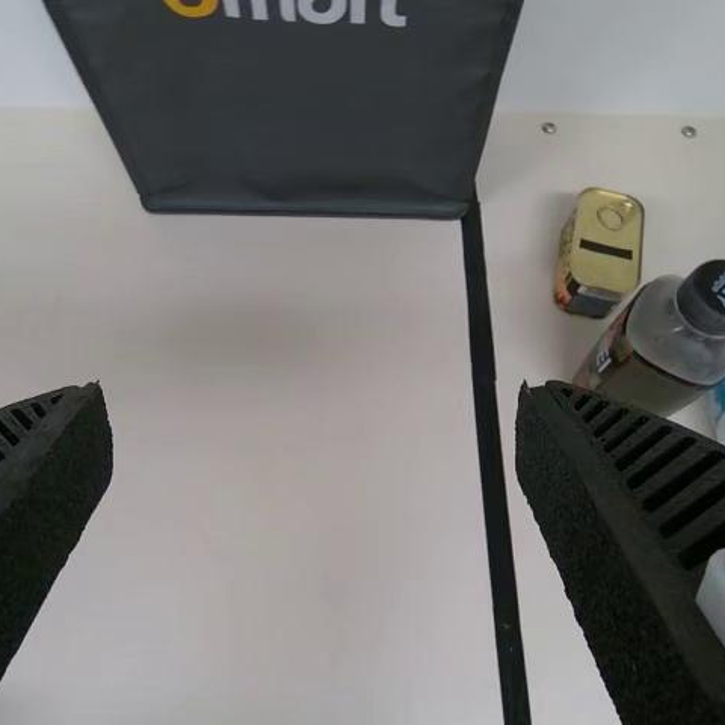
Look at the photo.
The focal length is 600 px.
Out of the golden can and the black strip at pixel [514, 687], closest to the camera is the black strip.
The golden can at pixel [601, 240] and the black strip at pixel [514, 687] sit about 33.6 cm from each other.
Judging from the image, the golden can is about 10.8 cm long.
